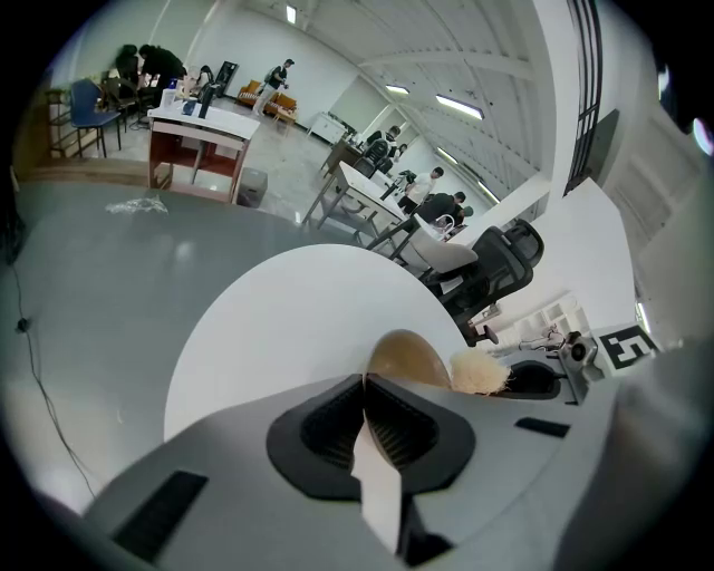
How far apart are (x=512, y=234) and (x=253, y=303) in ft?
3.803

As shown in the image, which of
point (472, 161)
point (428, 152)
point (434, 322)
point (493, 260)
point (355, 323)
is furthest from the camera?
point (428, 152)

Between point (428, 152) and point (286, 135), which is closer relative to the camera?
point (286, 135)

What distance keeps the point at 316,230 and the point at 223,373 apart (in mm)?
1409

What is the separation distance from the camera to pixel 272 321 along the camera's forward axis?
0.137 meters

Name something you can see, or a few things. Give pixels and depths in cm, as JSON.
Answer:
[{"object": "office chair", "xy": [491, 268], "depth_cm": 84.3}, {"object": "scrubber", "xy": [482, 371], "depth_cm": 10.9}]

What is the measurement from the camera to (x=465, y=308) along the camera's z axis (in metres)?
0.951

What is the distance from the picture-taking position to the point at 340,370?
15.5 centimetres

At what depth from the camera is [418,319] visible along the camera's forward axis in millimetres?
289

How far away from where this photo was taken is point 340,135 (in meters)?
4.599

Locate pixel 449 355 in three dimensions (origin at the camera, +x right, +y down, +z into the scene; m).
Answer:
(0.174, 0.136, 0.292)

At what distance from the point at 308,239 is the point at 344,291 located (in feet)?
3.777

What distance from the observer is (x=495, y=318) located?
7.727ft

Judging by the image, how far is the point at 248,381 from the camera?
3.91 inches

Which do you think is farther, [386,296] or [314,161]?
[314,161]

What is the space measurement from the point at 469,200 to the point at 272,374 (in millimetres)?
5882

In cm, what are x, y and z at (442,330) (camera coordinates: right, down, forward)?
(17.1, 9.3, 32.1)

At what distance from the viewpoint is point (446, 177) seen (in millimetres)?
4547
